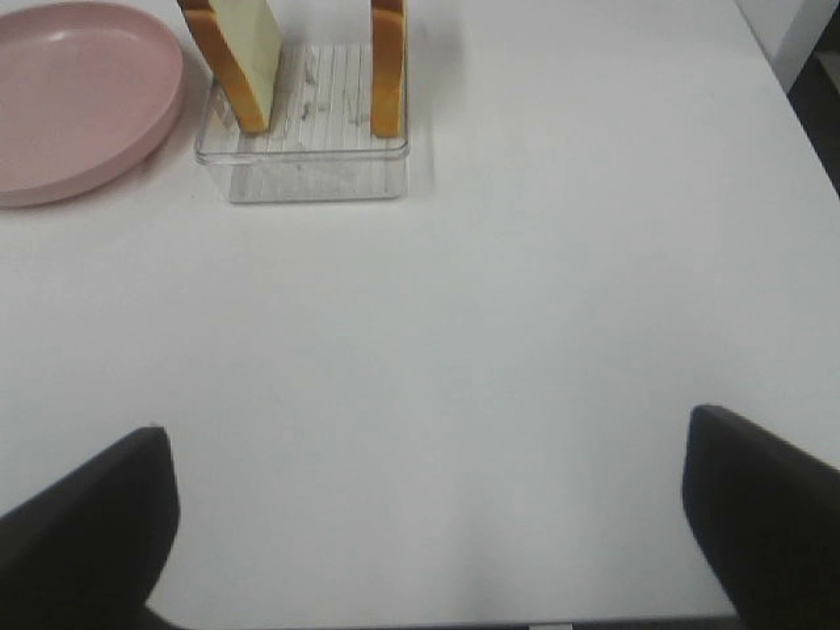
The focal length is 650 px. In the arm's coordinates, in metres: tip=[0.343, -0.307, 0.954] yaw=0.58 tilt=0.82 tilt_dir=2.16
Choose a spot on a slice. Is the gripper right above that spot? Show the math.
Slice: at (238, 38)
Going straight down, the gripper lands at: (411, 555)
Offset right in the image ≈ -0.111 m
Offset up in the image ≈ 0.308 m
Image right, in the arm's axes = (cos(yaw), sin(yaw)) = (cos(0.58), sin(0.58)) = (0.836, 0.548)
Image up, in the arm's axes = (-sin(yaw), cos(yaw)) = (-0.548, 0.836)
Move = offset right · image right + offset up · image up = -0.111 · (0.836, 0.548) + 0.308 · (-0.548, 0.836) = (-0.262, 0.197) m
Goal = tip + move = (0.343, -0.307) + (-0.262, 0.197) = (0.081, -0.110) m
Distance to move = √((-0.262)² + 0.197²) = 0.328 m
Lined up (within 0.02 m)? 0.328 ≥ 0.02, so no
